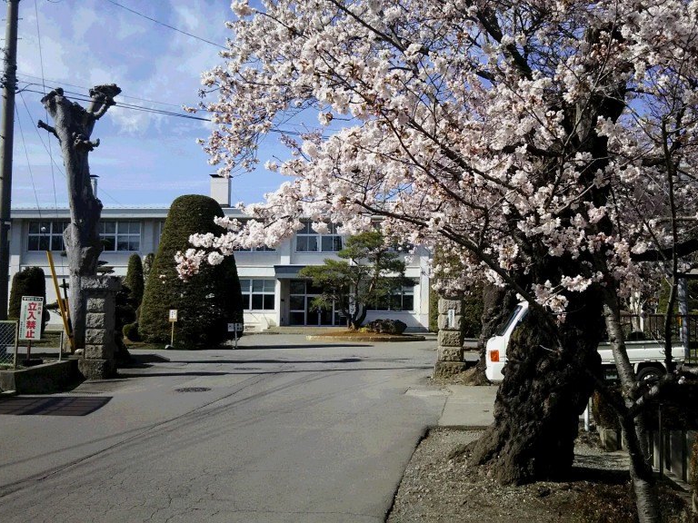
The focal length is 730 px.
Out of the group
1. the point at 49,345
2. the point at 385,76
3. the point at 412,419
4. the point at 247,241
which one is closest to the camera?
the point at 385,76

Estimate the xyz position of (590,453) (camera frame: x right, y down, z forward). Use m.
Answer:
(2.95, 2.35, 8.89)

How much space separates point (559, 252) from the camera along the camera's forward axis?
5.48m

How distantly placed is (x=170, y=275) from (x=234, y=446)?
19.4 meters

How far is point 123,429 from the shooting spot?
10.5 meters

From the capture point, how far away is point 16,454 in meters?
8.82

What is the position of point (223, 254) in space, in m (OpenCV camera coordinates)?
(-1.19, -0.06, 6.97)

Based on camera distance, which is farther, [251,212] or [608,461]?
[608,461]

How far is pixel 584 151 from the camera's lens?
245 inches

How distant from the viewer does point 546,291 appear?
540 cm

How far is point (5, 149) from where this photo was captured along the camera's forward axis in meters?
16.0

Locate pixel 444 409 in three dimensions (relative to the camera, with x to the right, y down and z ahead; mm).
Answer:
(1626, 2517, 12407)

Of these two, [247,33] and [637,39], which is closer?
[637,39]

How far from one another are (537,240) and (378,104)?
203 cm

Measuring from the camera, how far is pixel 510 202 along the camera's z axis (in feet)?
17.8

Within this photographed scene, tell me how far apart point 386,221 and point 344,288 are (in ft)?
107

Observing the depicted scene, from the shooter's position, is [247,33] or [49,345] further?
[49,345]

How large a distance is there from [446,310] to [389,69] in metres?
11.8

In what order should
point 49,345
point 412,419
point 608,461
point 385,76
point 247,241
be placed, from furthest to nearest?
1. point 49,345
2. point 412,419
3. point 608,461
4. point 247,241
5. point 385,76

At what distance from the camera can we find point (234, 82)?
9463mm

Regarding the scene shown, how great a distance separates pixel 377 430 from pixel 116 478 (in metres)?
3.97

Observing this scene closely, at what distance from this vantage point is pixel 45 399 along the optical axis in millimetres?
13382

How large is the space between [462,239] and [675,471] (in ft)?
14.7
